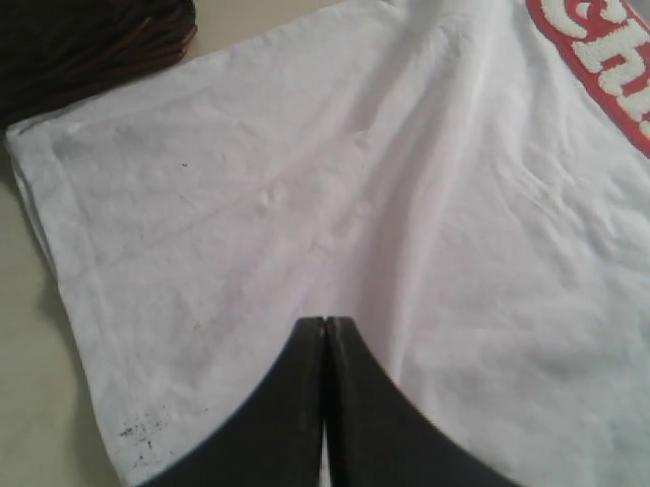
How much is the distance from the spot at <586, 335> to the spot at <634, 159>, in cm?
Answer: The estimated distance from the spot at <634, 159> to the spot at <586, 335> is 12.8 cm.
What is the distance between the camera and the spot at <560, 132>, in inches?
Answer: Seen from the camera, the spot at <560, 132> lies at a depth of 13.5 in.
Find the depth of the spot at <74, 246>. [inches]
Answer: In camera coordinates, the spot at <74, 246> has a depth of 11.6 in.
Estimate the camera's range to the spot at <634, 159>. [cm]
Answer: The range from the camera to the spot at <634, 159> is 33.6 cm.
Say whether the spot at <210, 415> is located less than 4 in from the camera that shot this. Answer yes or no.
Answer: no
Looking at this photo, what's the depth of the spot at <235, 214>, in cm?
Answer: The spot at <235, 214> sits 31.1 cm from the camera.
